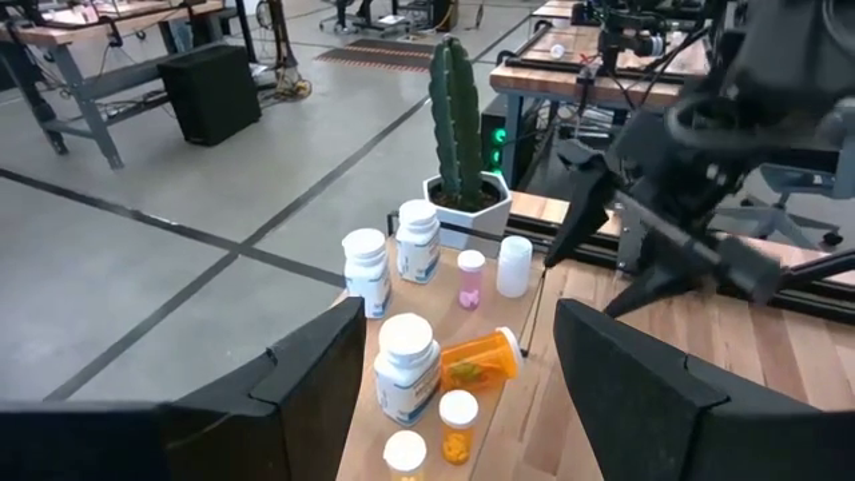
What planar move lines the claw up with the orange medicine bottle at column 478, row 362, no forward motion? Report lengths in centimetres. Answer: 3 centimetres to the right, 16 centimetres down
Is the white cap at column 405, row 452 higher or lower than the gripper's aim point in the wrist camera, and by what distance? Report lengths in centimetres. Answer: 16 centimetres down
How far must the end effector move forward until its tips are level with the white bottle at column 364, row 242? Report lengths in centimetres. Answer: 29 centimetres
I'm aiming for the white cap at column 405, row 452: left or right from here? Answer: left
Relative to the TCP, is the white bottle at column 364, row 242 off to the right? Answer: no
Suppose you drive the end effector forward by 15 centimetres. Would you still come up short of the orange medicine bottle at column 478, row 362? Answer: yes
